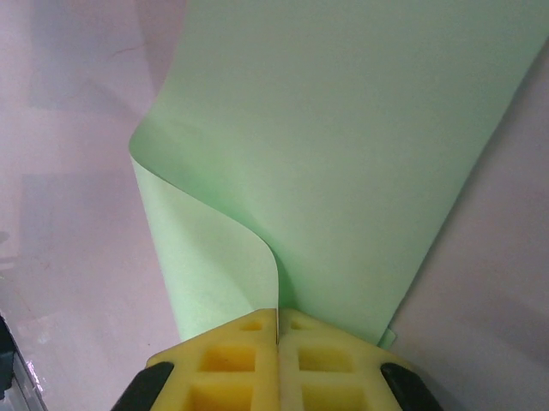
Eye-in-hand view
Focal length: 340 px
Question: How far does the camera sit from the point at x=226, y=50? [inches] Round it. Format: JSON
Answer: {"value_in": 4}

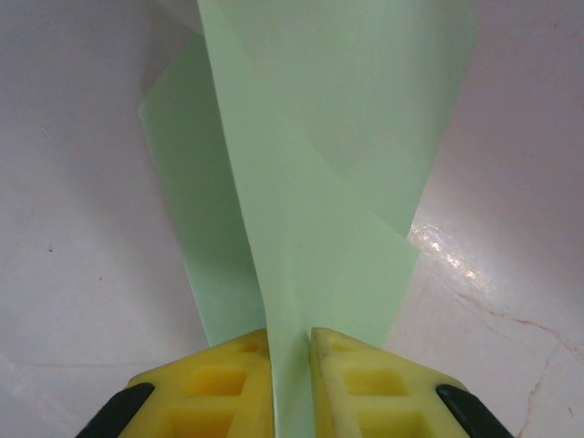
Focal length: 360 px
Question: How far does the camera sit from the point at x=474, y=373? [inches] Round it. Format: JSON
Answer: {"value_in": 4}

